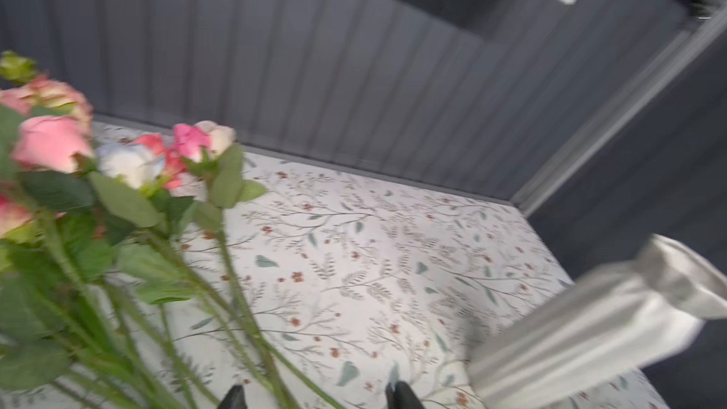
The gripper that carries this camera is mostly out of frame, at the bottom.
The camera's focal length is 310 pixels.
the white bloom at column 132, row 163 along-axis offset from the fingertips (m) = 0.26
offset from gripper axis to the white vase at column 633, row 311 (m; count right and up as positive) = (0.27, -0.09)
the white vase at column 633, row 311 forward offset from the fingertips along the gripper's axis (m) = 0.14
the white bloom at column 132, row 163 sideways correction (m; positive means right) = -0.19
